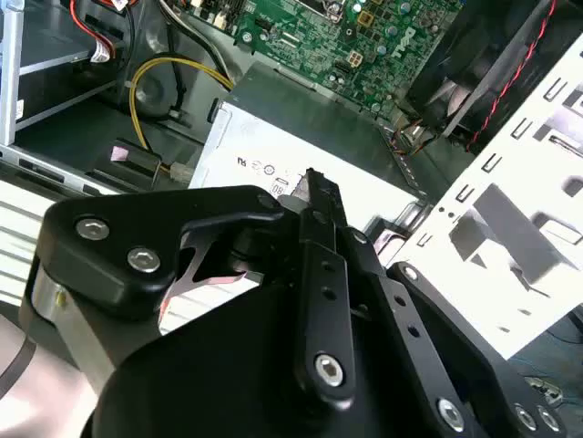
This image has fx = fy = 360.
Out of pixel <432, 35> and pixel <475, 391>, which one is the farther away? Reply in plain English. Pixel <432, 35>, by depth.
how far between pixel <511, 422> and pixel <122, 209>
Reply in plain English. It's about 0.099 metres.
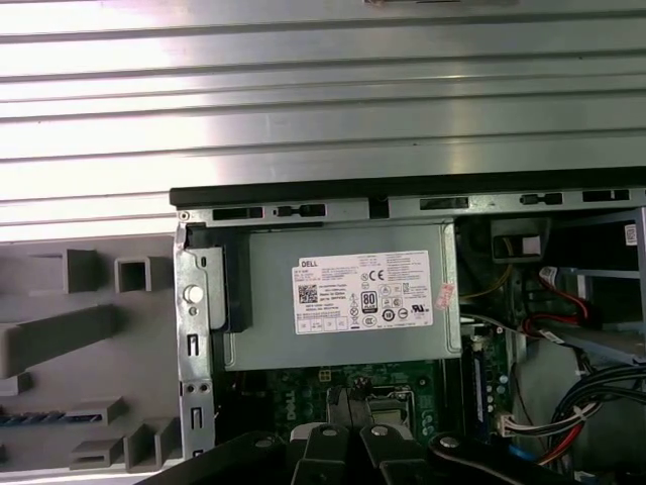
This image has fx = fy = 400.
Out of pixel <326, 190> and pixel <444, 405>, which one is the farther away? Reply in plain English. Pixel <444, 405>, by depth.
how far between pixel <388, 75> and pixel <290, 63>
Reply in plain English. It's about 0.096 metres.
